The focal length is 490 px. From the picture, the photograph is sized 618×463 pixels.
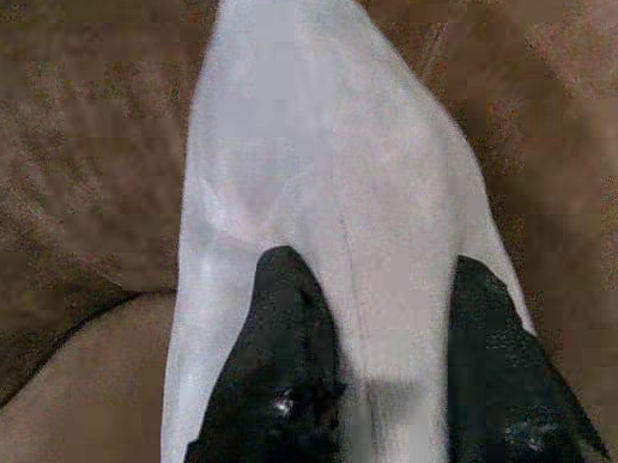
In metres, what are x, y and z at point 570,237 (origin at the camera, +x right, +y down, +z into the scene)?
(0.139, 0.003, 0.250)

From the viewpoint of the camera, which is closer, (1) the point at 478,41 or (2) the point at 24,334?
(1) the point at 478,41

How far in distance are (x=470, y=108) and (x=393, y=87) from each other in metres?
0.213

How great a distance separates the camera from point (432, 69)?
0.299 metres

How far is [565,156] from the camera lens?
255 mm

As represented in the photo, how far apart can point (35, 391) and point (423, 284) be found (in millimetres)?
629

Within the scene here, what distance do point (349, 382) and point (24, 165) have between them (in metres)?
0.474

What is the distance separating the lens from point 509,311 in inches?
2.66

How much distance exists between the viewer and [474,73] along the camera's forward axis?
0.932 ft

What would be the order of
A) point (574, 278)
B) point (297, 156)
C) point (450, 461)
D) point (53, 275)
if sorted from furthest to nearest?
point (53, 275), point (574, 278), point (297, 156), point (450, 461)

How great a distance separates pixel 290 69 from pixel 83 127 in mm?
370

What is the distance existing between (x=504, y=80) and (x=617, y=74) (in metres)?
0.058

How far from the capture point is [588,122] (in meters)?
0.253

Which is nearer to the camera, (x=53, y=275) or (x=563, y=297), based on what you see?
(x=563, y=297)

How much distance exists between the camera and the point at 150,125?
1.345 ft

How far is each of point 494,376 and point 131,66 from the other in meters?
0.399

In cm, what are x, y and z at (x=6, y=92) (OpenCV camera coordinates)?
(-25.4, -11.7, 42.0)

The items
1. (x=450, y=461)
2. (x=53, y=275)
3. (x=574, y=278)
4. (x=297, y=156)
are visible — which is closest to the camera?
(x=450, y=461)

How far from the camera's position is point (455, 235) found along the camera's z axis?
0.077 meters

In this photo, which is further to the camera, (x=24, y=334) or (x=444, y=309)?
(x=24, y=334)

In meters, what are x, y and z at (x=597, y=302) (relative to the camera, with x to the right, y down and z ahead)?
(0.148, 0.036, 0.242)

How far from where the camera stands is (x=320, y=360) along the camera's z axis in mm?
62

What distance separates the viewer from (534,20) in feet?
0.907
